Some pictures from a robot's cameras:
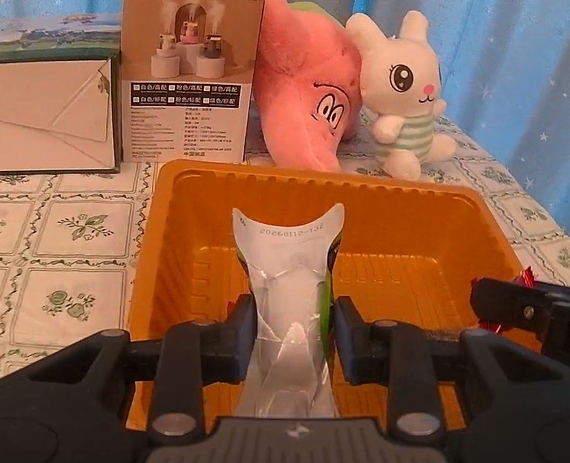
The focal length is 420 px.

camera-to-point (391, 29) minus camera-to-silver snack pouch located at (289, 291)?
422 mm
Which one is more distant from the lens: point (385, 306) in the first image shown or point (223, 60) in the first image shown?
Point (223, 60) in the first image shown
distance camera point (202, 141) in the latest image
430 mm
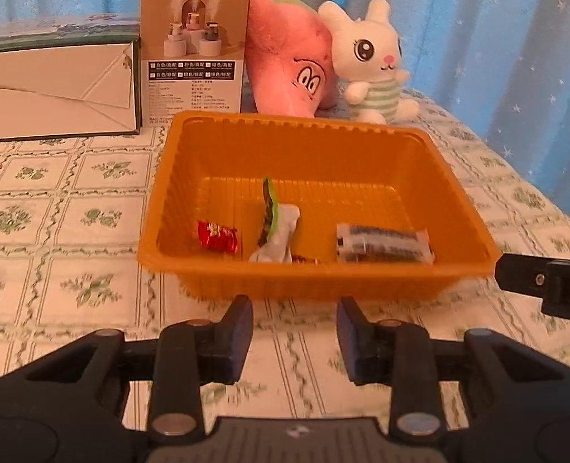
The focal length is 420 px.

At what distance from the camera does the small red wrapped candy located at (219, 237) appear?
346 mm
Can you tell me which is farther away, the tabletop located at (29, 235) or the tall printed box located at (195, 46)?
The tall printed box
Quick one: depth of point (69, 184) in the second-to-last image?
379 mm
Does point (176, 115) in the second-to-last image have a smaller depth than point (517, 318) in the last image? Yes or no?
No
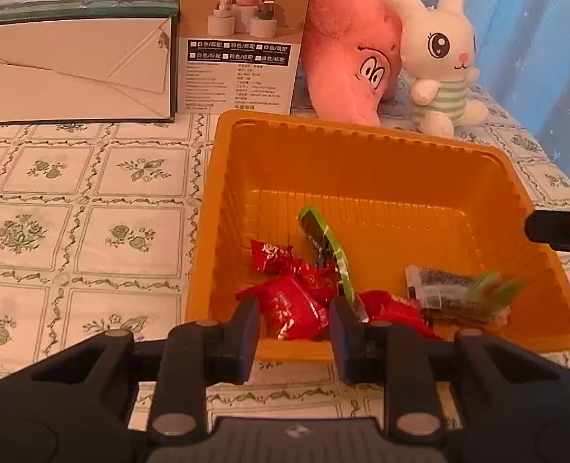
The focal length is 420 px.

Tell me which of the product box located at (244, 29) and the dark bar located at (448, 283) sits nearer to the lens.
The dark bar
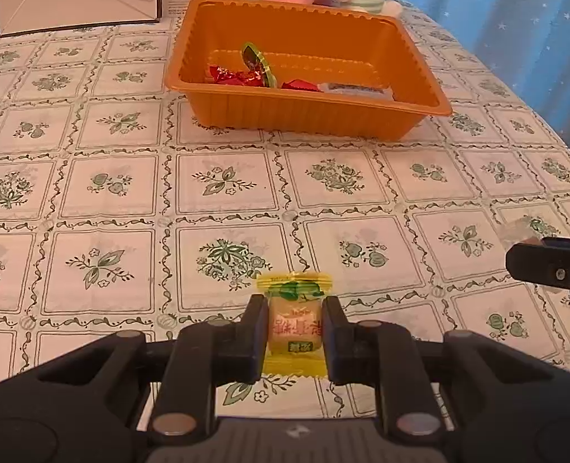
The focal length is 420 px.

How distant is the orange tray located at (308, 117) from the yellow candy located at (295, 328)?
290 mm
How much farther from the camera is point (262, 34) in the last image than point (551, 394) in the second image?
428 mm
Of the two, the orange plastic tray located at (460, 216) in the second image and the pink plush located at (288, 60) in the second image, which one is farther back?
The pink plush
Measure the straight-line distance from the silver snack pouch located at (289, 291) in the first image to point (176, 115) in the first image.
307 mm
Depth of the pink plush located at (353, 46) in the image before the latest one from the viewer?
440 mm
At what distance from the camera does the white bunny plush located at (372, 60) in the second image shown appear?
508 mm
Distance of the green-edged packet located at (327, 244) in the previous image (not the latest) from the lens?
296 mm
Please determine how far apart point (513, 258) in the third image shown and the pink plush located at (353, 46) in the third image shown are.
290 mm
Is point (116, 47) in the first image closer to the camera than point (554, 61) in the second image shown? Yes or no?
Yes
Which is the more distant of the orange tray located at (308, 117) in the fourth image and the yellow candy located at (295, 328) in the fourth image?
The orange tray
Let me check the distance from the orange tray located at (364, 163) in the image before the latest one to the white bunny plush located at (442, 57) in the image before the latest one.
184 mm
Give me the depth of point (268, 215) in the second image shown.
363 mm
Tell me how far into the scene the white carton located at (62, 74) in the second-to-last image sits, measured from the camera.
376 mm
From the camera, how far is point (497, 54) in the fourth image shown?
884 mm
